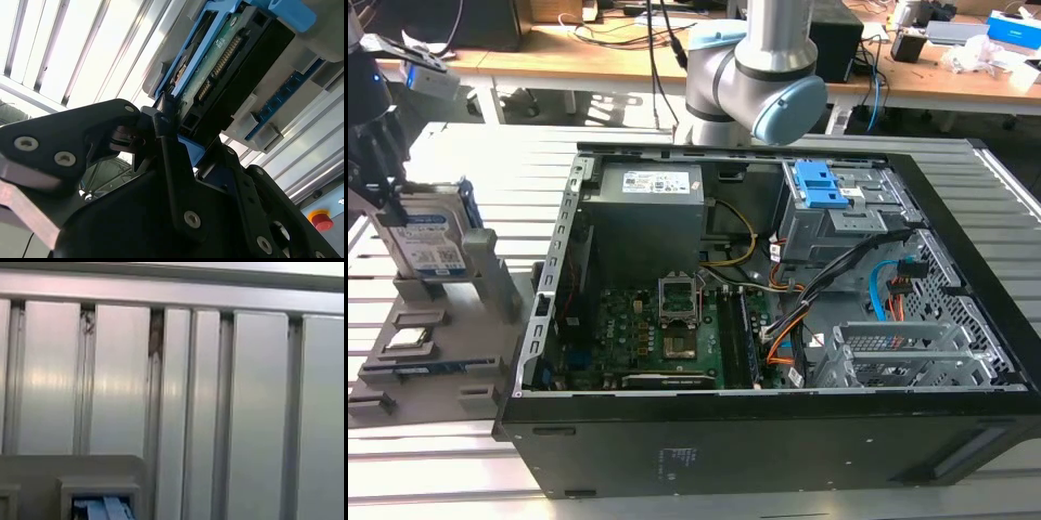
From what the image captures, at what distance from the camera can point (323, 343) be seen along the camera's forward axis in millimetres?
326

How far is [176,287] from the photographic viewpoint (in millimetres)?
312

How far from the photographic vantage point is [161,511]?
29.7 centimetres

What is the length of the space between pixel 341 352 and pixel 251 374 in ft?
0.180

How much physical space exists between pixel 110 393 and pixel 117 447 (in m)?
0.031

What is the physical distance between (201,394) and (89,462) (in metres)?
0.076

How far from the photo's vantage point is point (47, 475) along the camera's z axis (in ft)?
0.908

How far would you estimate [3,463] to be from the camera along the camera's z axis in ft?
0.894

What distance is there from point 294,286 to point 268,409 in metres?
0.075

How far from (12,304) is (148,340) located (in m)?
0.081

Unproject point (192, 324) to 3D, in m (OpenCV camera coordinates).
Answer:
(0.011, -0.038, 0.314)

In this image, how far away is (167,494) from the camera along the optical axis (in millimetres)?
299

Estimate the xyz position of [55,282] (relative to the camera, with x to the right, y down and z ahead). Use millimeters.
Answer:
(-67, -62, 299)

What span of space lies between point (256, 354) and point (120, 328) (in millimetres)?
79

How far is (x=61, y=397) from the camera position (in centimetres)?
29.4

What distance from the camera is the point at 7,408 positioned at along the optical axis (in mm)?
290

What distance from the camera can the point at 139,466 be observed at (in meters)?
0.286

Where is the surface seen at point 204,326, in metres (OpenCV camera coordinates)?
(0.017, -0.037, 0.313)
